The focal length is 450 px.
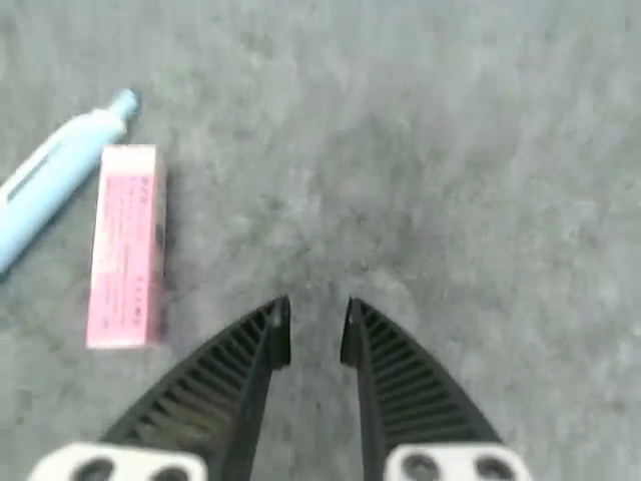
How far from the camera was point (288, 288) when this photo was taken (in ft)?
0.488

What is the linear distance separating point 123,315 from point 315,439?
6.8 centimetres

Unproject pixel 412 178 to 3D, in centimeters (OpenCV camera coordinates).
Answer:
(3.0, -2.3, 16.6)

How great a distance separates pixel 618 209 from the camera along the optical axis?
0.182m

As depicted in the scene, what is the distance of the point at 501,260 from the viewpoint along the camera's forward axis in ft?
0.546

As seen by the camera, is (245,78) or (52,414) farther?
(245,78)

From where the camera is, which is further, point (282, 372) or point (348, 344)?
point (282, 372)

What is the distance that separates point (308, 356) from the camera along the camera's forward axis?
0.476ft

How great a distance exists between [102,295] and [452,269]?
0.113 metres

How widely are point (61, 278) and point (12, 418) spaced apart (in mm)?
41

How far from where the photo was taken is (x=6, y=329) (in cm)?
13.1

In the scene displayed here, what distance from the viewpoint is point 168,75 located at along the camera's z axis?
6.21 inches

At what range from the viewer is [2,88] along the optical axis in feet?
0.478

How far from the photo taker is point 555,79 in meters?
0.190

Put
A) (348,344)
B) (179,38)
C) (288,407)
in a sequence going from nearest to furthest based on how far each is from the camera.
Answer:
(348,344) → (288,407) → (179,38)

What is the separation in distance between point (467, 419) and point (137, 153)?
0.376 ft

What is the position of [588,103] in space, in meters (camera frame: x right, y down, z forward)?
(0.108, -0.058, 0.191)

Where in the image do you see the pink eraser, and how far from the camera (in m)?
(125, 246), 0.129 m
